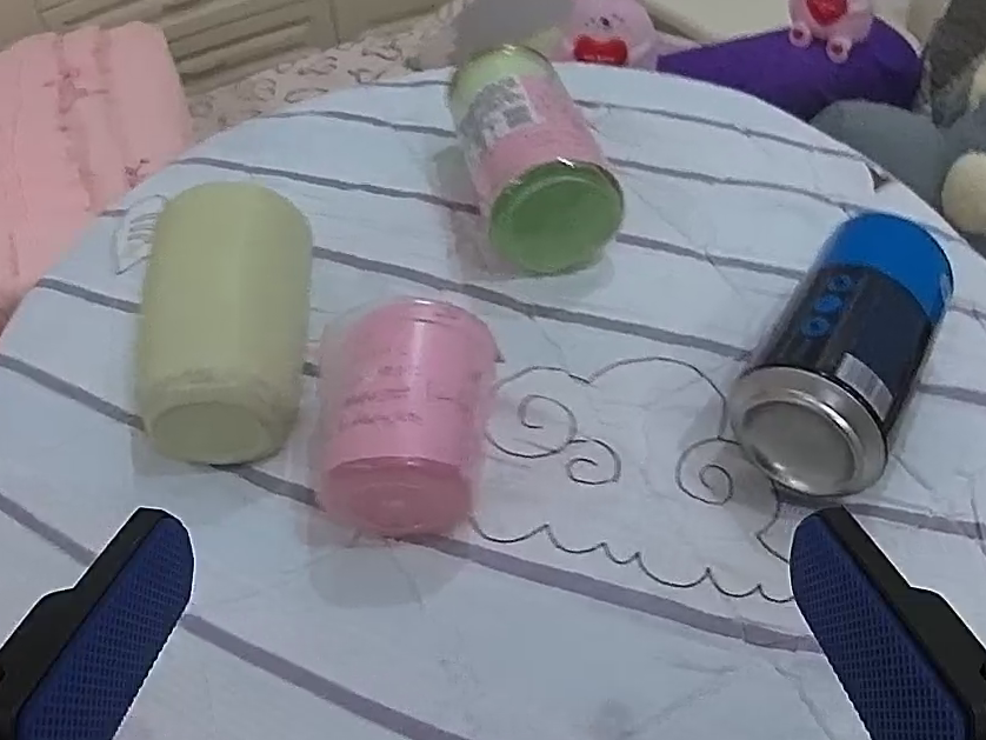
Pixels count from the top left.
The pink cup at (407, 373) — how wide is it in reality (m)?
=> 0.058 m
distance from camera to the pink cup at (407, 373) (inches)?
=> 9.6 in
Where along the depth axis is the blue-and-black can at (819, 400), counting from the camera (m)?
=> 0.224 m
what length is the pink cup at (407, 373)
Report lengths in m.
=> 0.085 m
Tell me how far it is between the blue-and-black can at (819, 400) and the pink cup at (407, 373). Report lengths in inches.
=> 5.5 in
